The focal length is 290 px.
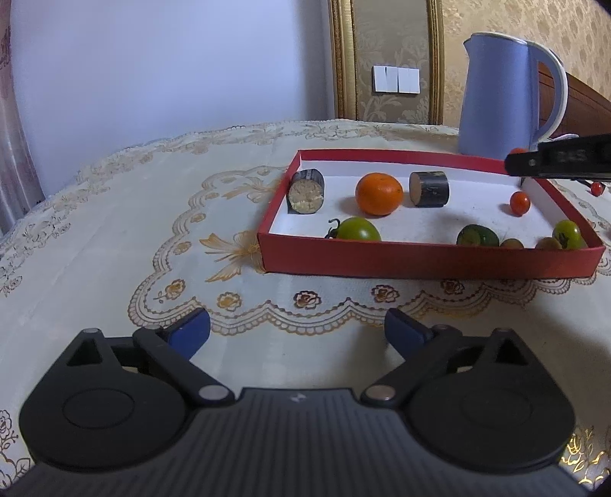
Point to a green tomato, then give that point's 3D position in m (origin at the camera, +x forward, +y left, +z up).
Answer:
[358, 229], at (0.191, -0.040, 0.009)

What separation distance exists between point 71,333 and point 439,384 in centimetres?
23.5

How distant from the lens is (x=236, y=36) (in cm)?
72.5

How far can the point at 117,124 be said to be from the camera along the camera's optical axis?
2.597ft

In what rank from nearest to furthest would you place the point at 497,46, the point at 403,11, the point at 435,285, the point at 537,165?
the point at 537,165
the point at 435,285
the point at 497,46
the point at 403,11

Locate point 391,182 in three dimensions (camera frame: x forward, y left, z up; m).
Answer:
(0.247, -0.085, 0.054)

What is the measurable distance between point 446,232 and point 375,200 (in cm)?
7.2

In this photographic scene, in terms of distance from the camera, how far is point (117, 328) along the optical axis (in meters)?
0.165

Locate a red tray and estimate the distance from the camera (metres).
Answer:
(420, 262), 0.178 metres

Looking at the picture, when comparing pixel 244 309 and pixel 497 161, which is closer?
pixel 244 309

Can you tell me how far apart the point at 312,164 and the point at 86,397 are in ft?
1.081

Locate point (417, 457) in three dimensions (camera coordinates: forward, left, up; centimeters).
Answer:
(4.0, -2.3, -4.1)

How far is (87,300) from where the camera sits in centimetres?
18.8

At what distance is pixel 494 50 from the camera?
0.287 metres

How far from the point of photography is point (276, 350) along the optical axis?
0.153 meters

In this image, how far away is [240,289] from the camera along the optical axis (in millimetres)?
196

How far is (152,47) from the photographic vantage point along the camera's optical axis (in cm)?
68.3

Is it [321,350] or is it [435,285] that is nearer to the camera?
[321,350]

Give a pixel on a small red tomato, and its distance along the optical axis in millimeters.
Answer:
(519, 203), 240 millimeters

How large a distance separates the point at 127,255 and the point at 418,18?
3.429 feet
